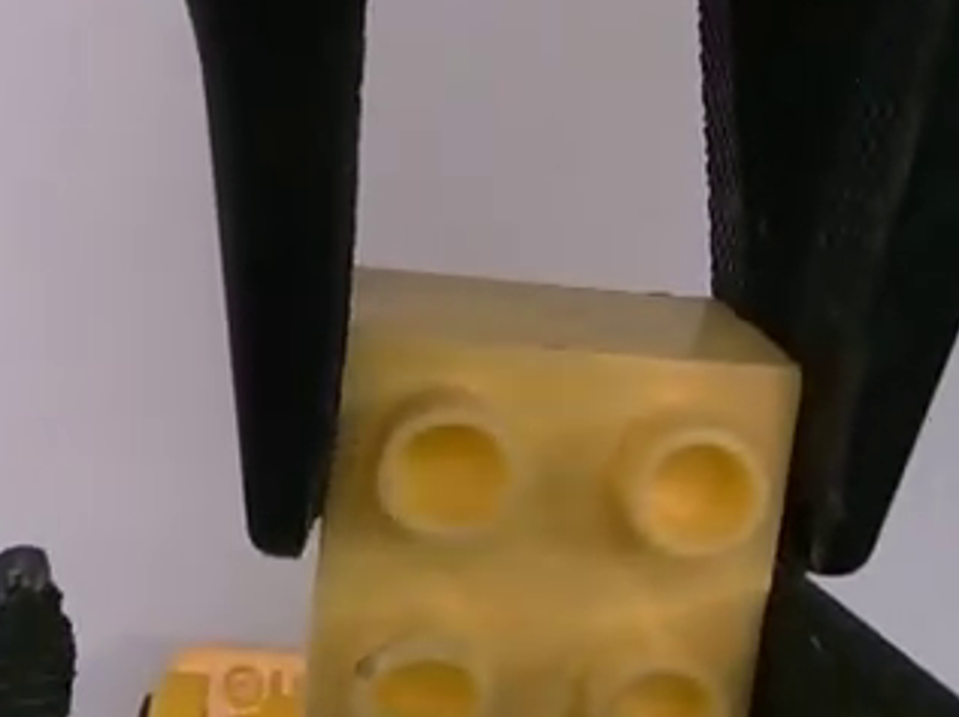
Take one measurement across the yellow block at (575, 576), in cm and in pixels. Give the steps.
Physical span ~ 3.1 cm
Opposite edges: (322, 541), (763, 602)
Apparent span = sqrt((763 - 322)**2 + (602 - 541)**2) = 445 px
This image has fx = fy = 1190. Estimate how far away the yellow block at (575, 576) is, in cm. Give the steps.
Distance from the camera = focal length * physical span / apparent span = 1190 * 3.1 / 445 = 8.3 cm
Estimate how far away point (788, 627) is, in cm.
7.8
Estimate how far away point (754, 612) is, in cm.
8.1
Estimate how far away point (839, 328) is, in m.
0.076
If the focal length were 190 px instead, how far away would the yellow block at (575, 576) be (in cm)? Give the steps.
Distance from the camera = focal length * physical span / apparent span = 190 * 3.1 / 445 = 1.3 cm
